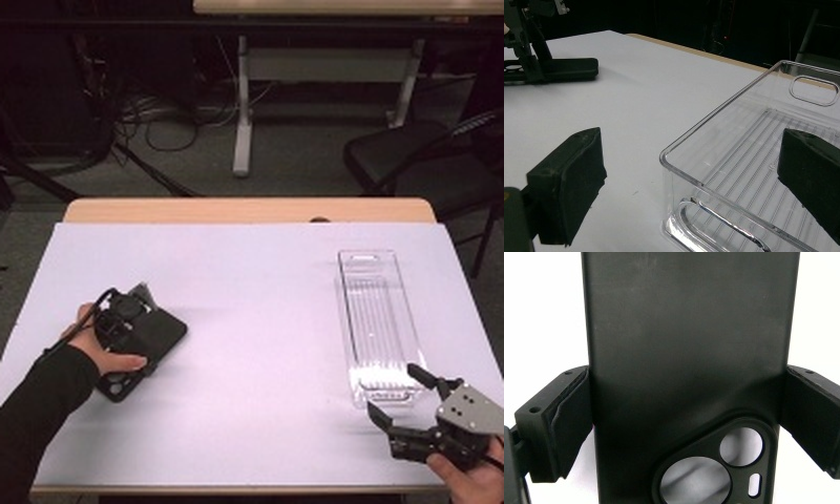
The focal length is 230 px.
- the phone case at pixel 686,346 z distance from camera: 8.0cm
- point-to-point distance the phone case at pixel 686,346–pixel 673,346: 0.4cm
- camera depth of pixel 673,346: 8.0cm
- pixel 700,471 to pixel 720,328 dist: 5.8cm
- estimated depth of pixel 738,314: 8.0cm
- pixel 627,319 z-depth: 7.8cm
